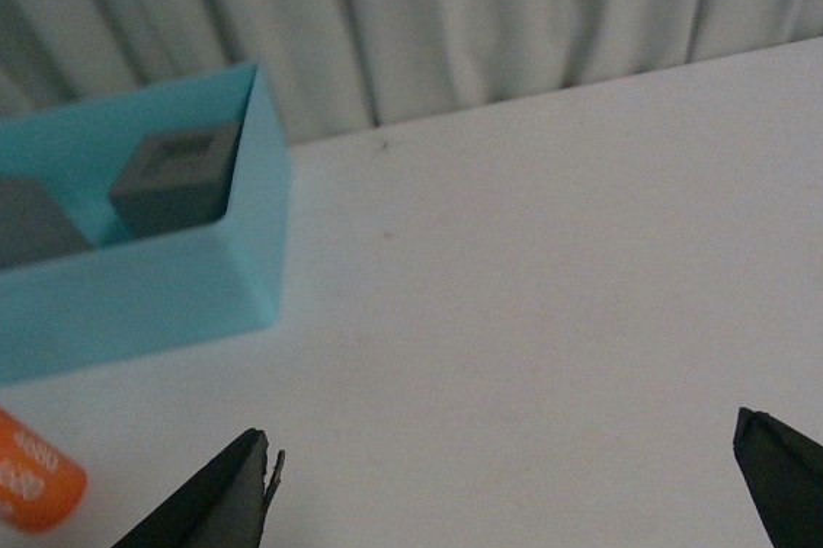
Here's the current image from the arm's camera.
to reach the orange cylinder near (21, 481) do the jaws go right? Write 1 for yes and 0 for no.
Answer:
0
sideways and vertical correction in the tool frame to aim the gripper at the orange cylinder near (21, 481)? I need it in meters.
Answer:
0.236 meters left, 0.175 meters down
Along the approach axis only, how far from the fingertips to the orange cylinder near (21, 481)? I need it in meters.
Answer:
0.149 meters
